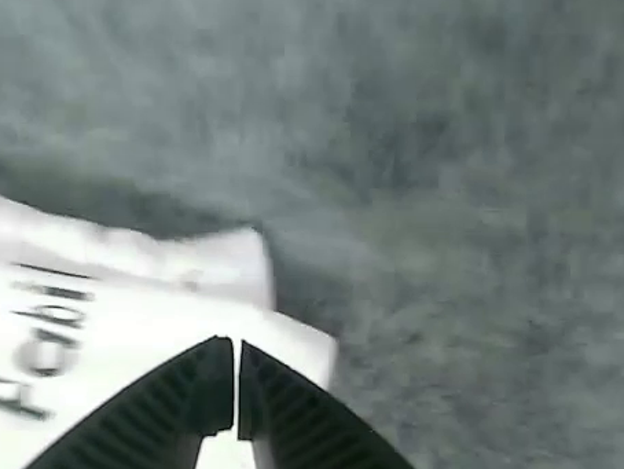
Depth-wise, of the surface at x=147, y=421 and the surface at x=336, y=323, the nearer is the surface at x=147, y=421.
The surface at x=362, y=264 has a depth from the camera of 0.17 metres.
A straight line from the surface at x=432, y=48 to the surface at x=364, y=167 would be 0.03 metres long.
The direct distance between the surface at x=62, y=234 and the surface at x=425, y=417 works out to 0.11 metres.
